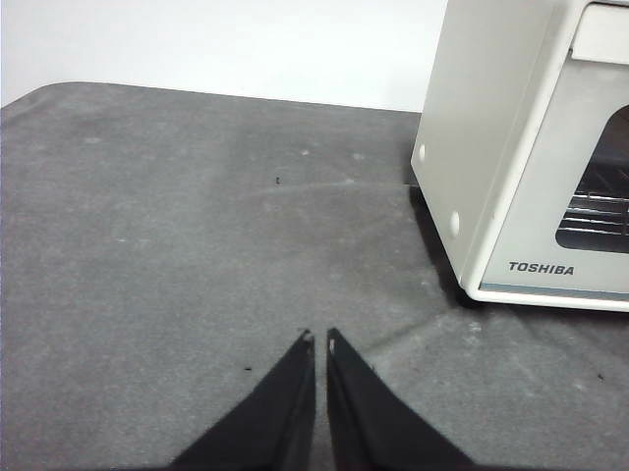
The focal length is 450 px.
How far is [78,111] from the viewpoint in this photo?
562 mm

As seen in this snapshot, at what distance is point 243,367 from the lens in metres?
0.251

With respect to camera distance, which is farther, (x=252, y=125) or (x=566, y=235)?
(x=252, y=125)

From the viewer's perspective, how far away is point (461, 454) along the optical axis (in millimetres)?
68

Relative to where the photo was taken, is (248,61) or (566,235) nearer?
(566,235)

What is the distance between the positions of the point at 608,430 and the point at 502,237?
117 mm

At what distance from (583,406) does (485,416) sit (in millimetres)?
61

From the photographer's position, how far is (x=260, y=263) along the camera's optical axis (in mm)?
334

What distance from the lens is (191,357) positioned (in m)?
0.254

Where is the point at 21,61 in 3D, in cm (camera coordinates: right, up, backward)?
(-43.3, 25.2, -64.3)

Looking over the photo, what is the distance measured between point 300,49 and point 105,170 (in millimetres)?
342

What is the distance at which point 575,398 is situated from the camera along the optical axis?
0.842ft

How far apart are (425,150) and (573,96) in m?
0.187

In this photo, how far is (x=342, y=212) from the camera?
0.411 metres

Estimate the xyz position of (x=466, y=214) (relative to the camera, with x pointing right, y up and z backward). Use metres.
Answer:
(0.093, 0.014, -0.286)

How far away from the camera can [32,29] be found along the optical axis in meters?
0.621

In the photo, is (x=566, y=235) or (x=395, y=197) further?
(x=395, y=197)

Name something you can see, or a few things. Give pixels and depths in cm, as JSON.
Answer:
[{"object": "oven", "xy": [511, 148], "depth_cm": 23.4}]
